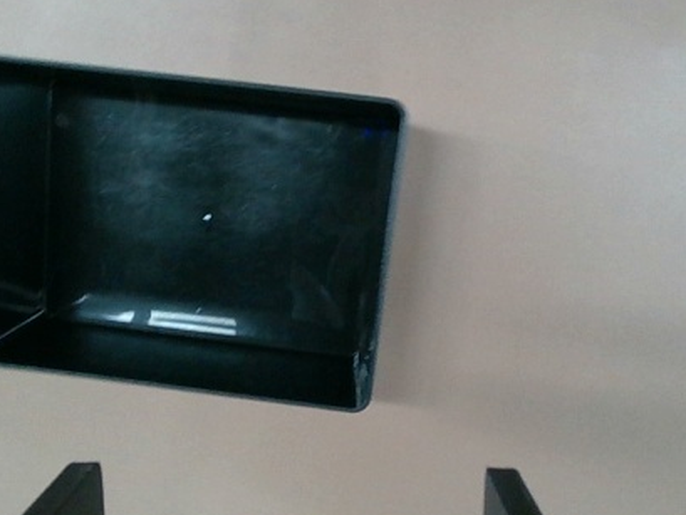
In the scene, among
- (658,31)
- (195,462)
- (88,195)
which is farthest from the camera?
(195,462)

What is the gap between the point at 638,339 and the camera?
59.0cm

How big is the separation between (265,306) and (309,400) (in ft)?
0.369

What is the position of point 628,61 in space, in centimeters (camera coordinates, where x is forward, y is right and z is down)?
(54.6, 24.2, -16.7)

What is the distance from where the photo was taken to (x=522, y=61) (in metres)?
0.551

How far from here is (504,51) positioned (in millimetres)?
550

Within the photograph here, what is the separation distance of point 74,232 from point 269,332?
0.665 ft

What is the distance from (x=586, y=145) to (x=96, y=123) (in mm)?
433

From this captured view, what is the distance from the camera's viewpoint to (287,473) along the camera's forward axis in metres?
0.630

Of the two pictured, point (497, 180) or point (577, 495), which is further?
point (577, 495)

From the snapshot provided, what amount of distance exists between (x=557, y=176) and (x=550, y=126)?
4.4 centimetres

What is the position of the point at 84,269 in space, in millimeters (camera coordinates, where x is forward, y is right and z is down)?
(604, -241, 11)

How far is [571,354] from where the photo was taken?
1.953 ft

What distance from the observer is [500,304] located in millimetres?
590

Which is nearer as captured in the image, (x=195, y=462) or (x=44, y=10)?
(x=44, y=10)

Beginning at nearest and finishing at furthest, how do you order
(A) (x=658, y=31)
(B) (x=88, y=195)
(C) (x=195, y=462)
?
(A) (x=658, y=31) → (B) (x=88, y=195) → (C) (x=195, y=462)

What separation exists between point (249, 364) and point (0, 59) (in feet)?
1.025

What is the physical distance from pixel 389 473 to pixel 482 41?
0.406 m

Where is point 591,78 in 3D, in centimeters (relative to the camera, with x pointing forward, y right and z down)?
(55.0, 21.2, -15.4)

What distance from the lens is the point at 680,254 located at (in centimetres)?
57.4

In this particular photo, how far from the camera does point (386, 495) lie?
62.9cm

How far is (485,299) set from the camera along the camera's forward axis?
0.590 m
